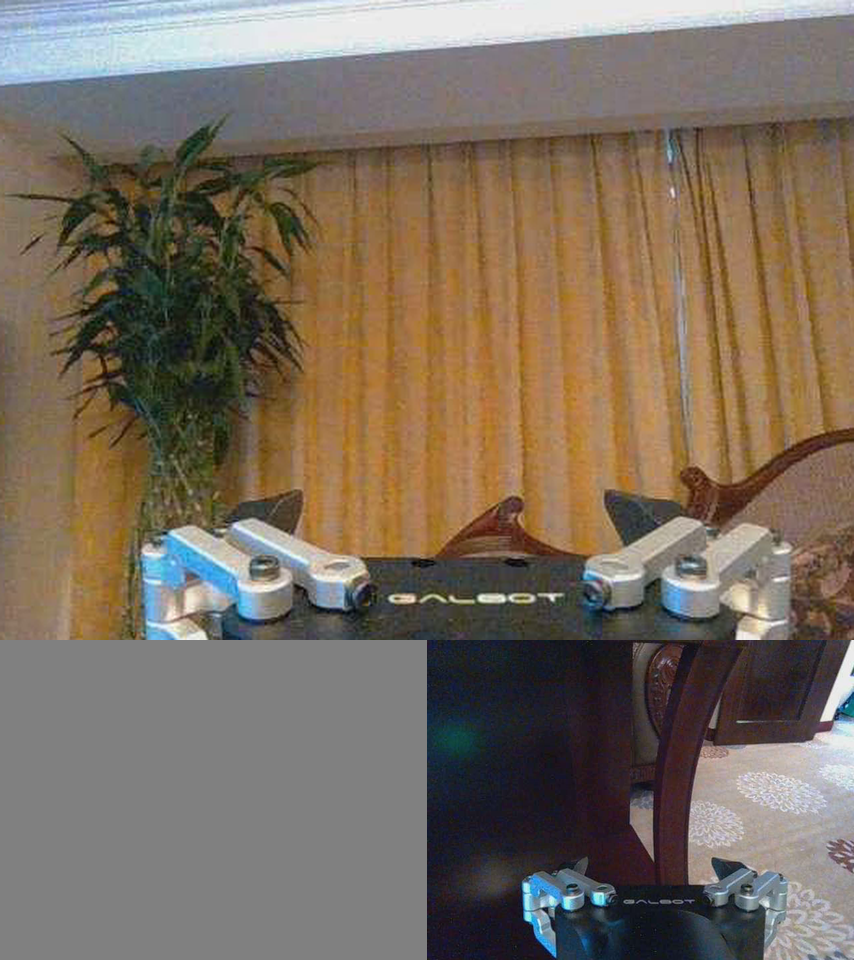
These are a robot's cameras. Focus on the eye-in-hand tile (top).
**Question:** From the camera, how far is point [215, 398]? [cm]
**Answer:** 197.2 centimeters.

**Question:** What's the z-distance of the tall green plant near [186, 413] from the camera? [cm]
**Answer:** 194.2 centimeters.

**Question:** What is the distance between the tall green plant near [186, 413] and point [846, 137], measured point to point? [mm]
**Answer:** 2772 millimeters.

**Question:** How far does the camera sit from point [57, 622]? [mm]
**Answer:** 2453 millimeters.

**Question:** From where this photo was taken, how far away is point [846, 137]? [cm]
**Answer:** 265.9 centimeters.

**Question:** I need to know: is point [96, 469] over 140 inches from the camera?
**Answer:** No.

